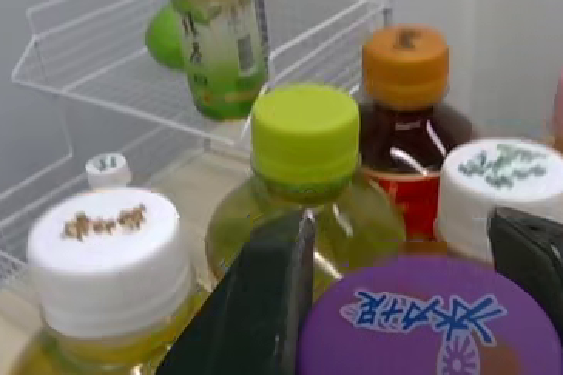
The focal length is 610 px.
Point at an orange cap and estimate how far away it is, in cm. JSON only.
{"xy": [404, 59], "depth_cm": 20.2}
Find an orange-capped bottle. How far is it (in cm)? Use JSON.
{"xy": [412, 130], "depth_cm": 21.4}
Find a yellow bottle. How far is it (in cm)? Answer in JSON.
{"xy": [107, 253], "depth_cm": 11.3}
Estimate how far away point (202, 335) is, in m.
0.065
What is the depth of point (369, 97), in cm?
21.9
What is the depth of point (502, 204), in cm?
13.1
